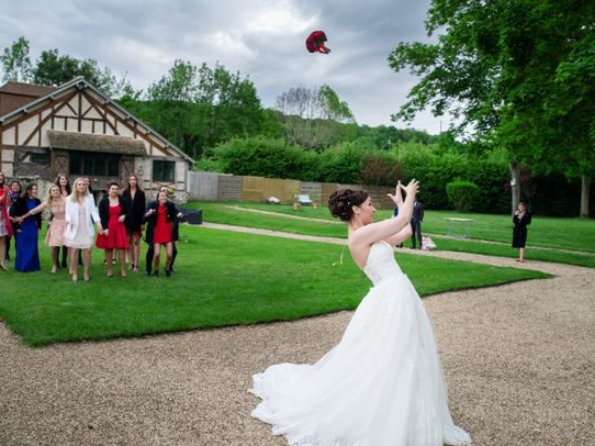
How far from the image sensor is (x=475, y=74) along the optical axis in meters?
20.4

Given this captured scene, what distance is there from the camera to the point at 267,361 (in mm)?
5639

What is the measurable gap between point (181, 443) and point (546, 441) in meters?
2.88

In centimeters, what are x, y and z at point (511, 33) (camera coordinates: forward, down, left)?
(1164, -447, -504)

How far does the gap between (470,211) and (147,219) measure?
35459 mm

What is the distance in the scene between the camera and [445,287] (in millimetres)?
10296

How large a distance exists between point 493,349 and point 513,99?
7278 mm

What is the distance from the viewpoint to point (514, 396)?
4961 mm

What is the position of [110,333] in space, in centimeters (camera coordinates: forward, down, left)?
(623, 139, 236)

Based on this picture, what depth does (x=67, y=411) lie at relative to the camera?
4.13 m

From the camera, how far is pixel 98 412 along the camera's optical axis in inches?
163

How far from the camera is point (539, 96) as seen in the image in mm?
11306

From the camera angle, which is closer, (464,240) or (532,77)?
(532,77)

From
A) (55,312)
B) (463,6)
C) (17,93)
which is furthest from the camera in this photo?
(17,93)

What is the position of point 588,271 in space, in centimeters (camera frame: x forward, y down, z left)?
(1339, 131, -783)

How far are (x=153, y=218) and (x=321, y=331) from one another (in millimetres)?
4672

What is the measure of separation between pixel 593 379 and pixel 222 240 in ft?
41.5

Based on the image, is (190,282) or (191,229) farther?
(191,229)

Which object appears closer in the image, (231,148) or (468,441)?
(468,441)

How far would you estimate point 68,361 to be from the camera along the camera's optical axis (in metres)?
5.32

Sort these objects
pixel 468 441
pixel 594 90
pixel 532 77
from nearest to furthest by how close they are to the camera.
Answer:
pixel 468 441 → pixel 594 90 → pixel 532 77

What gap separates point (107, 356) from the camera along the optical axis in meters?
5.55

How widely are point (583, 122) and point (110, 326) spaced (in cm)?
1142
